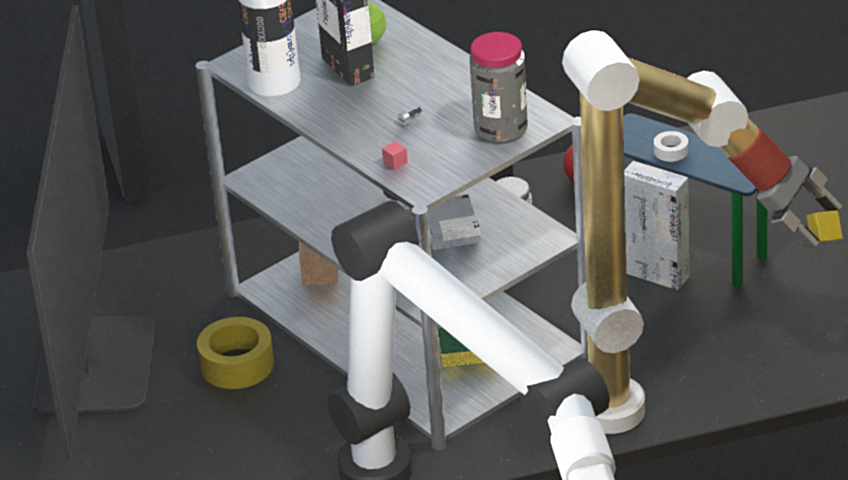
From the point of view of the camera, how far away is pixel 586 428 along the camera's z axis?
3.868 metres

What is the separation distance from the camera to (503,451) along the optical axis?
4.315 m

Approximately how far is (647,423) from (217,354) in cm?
64.9

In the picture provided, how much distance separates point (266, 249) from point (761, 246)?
77.8 cm

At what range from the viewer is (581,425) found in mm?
3871

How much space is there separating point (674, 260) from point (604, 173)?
20.29 inches

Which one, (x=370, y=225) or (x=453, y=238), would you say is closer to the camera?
(x=370, y=225)

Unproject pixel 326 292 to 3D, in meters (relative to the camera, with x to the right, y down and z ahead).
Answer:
(-0.150, 0.081, 4.620)

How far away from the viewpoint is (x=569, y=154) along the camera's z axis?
477.9 centimetres

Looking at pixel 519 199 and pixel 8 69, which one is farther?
pixel 8 69

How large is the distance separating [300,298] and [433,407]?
41.9 cm

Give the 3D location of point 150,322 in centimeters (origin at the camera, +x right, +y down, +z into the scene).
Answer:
(-41.9, 12.6, 458.9)

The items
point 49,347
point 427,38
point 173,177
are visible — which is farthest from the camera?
point 173,177

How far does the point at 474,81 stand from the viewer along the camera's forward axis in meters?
4.141

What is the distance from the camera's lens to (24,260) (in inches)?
231.92

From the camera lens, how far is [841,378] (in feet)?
14.417

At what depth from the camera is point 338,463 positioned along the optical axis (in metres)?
4.270

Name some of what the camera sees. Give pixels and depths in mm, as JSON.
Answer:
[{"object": "monitor", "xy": [71, 264], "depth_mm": 4324}]
